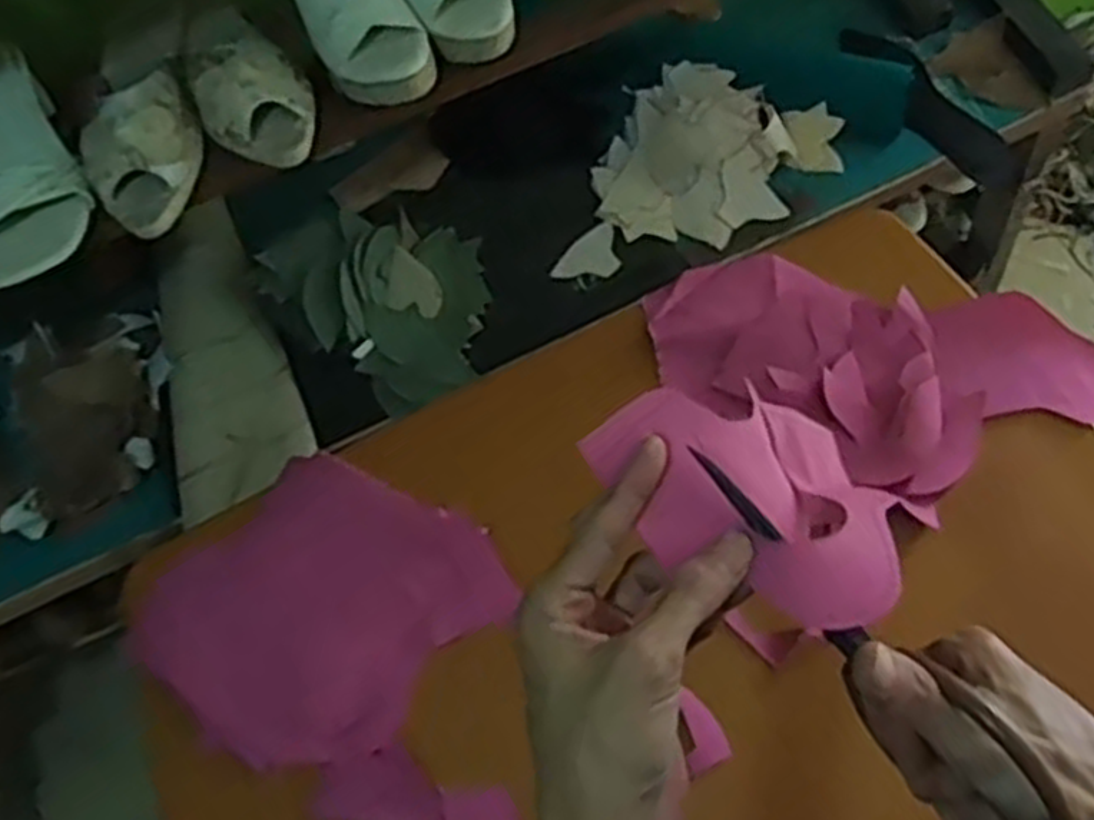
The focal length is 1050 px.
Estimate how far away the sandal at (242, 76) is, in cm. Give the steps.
Opposite edges: (186, 31), (309, 155)
True size ≈ 14.9 cm
Apparent size = √((309 − 186)² + (155 − 31)²) = 175 px
Depth = focal length × true size ÷ apparent size = 1050 × 14.9 ÷ 175 = 89.4 cm
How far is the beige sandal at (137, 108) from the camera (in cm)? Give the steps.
Opposite edges: (124, 29), (156, 238)
True size ≈ 17.6 cm
Apparent size = √((156 − 124)² + (238 − 29)²) = 211 px
Depth = focal length × true size ÷ apparent size = 1050 × 17.6 ÷ 211 = 87.6 cm
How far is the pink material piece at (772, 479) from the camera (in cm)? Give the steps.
Opposite edges: (579, 444), (901, 579)
True size ≈ 15.4 cm
Apparent size = √((901 − 579)² + (579 − 444)²) = 349 px
Depth = focal length × true size ÷ apparent size = 1050 × 15.4 ÷ 349 = 46.3 cm
